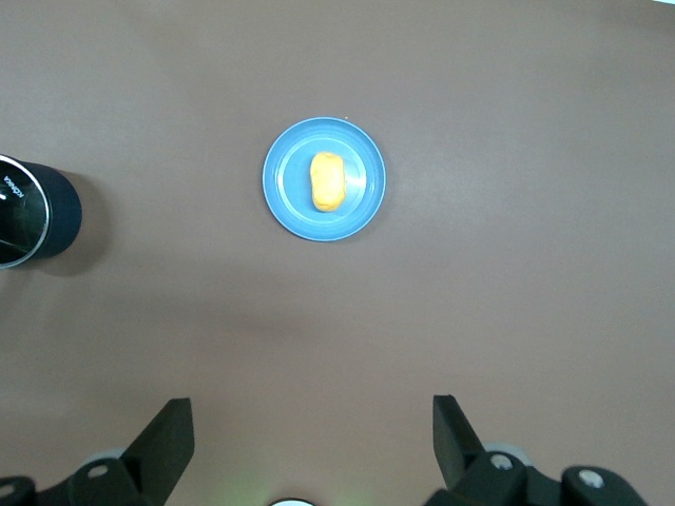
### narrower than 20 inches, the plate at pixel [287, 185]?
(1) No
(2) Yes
(2)

